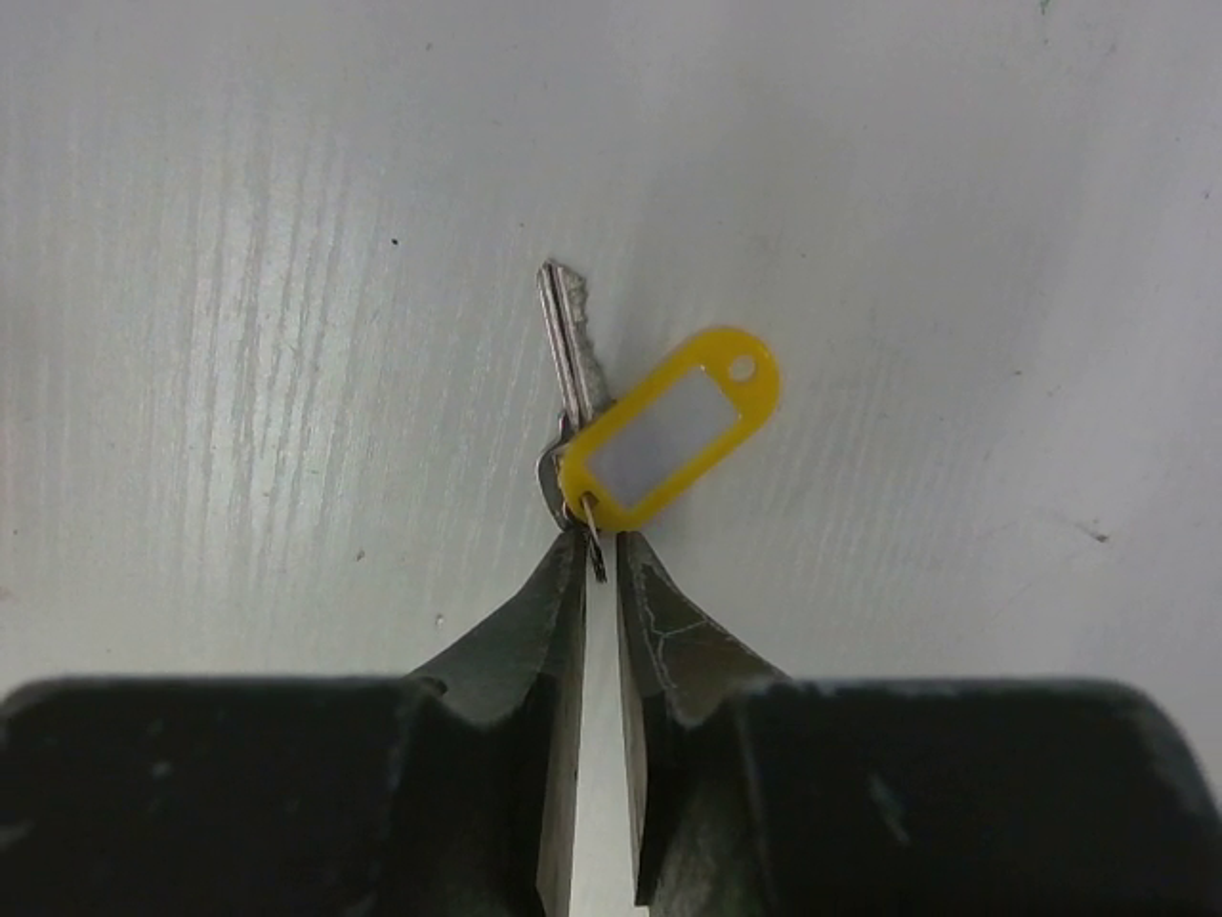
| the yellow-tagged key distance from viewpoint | 147mm. |
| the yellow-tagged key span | 49mm. |
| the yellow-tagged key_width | 22mm. |
